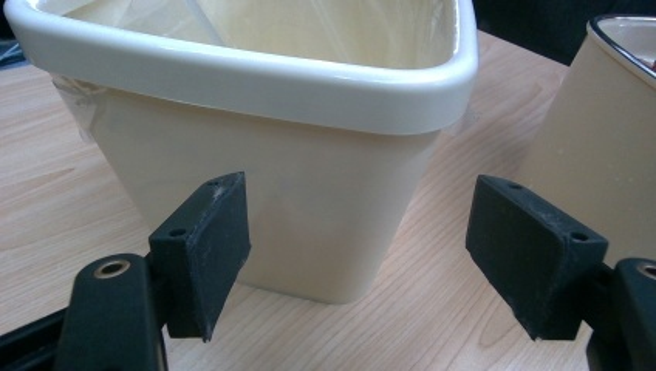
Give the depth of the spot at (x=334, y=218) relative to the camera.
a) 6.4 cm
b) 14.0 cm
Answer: b) 14.0 cm
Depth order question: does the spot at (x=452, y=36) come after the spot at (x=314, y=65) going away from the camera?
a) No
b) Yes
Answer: b) Yes
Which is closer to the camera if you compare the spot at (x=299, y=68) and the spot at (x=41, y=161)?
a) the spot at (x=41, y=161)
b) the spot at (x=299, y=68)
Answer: b) the spot at (x=299, y=68)
